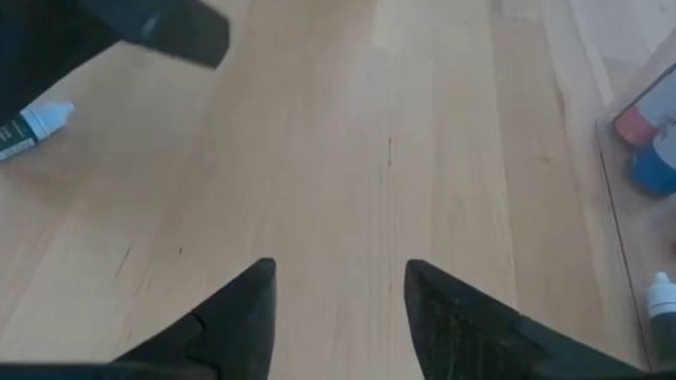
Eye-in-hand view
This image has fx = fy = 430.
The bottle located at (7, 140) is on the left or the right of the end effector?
The side of the gripper that the bottle located at (7, 140) is on is the left.

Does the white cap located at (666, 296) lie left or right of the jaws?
To reach the white cap located at (666, 296), the hand has to go right.

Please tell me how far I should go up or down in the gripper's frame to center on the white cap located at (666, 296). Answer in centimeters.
In the gripper frame, the vertical correction needed to align with the white cap located at (666, 296) is 5.3 cm down.

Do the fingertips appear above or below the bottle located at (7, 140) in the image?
In the image, the fingertips are below the bottle located at (7, 140).

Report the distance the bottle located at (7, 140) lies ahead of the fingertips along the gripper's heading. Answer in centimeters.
The bottle located at (7, 140) lies ahead of the gripper tips, along the gripper axis, by 11.4 cm.

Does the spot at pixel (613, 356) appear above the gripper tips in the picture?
No.

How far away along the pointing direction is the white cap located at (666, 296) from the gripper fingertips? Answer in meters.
Along the tool axis, the white cap located at (666, 296) sits beyond the tool tip by 0.086 m.

